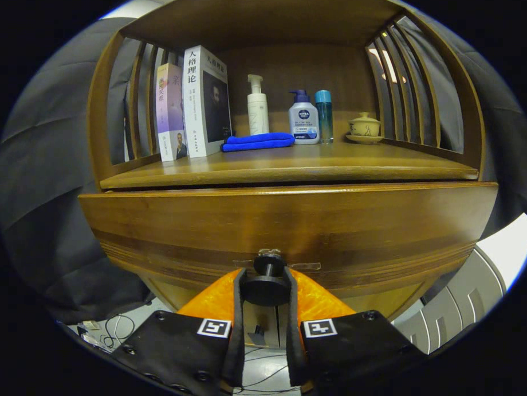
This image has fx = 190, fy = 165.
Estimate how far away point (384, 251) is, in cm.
13.1
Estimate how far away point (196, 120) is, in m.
0.283
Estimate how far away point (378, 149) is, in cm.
26.5
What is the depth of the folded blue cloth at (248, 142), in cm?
35.6
